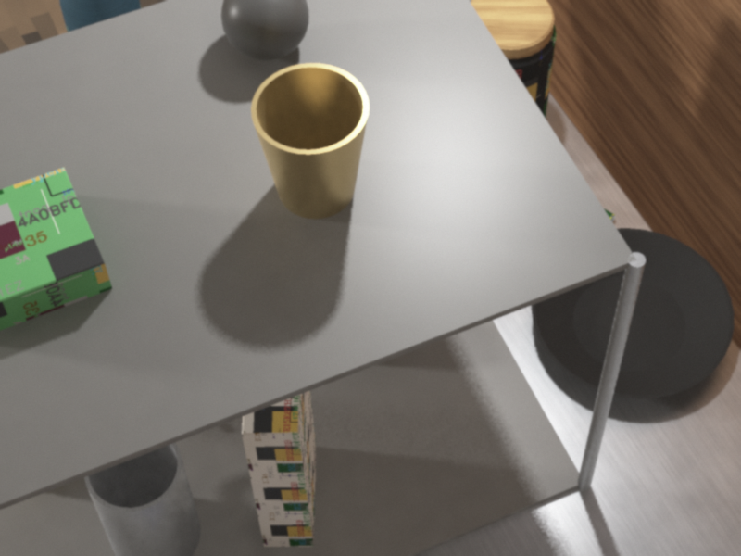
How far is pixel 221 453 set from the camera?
1.150m

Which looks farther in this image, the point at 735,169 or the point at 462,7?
the point at 735,169

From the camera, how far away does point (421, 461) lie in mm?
1143

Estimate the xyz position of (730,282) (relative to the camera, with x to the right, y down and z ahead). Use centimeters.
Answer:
(35.7, 0.4, 146.3)

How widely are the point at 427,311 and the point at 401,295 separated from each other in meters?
0.019

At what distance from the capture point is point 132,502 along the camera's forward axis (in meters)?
1.124

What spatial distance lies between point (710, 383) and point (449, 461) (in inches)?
8.78

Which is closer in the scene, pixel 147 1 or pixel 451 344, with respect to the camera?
pixel 451 344

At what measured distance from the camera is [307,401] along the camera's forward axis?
1.041m

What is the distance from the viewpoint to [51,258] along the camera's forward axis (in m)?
0.851

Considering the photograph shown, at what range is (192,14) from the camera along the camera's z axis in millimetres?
993

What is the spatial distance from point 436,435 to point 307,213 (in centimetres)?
32.2

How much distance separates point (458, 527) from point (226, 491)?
0.179m

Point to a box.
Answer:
(282,470)

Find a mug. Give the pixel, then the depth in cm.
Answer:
(155, 520), 102.0 cm

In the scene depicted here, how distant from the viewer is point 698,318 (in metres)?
1.206

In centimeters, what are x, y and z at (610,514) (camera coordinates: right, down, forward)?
(18.3, 18.0, 112.1)

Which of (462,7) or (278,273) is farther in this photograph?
(462,7)

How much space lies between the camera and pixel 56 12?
2.618 metres
